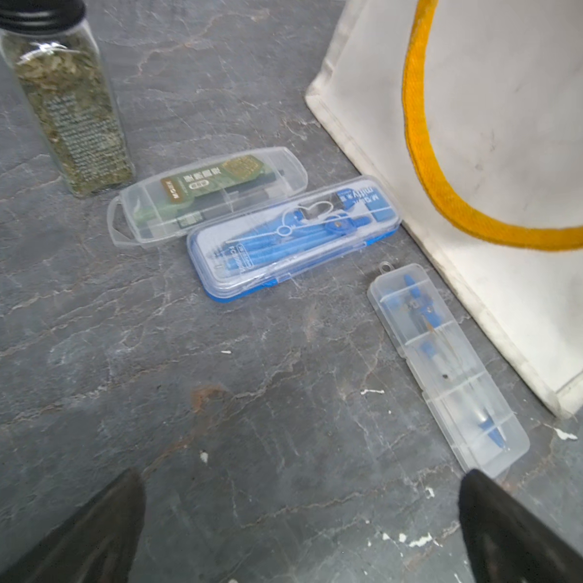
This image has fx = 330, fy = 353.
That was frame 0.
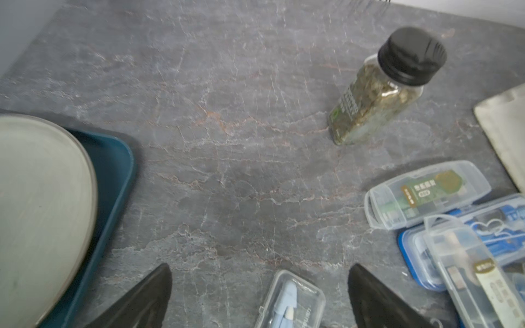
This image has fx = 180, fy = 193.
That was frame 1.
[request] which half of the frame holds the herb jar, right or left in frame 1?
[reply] Right.
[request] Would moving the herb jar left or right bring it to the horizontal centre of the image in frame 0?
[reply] Right.
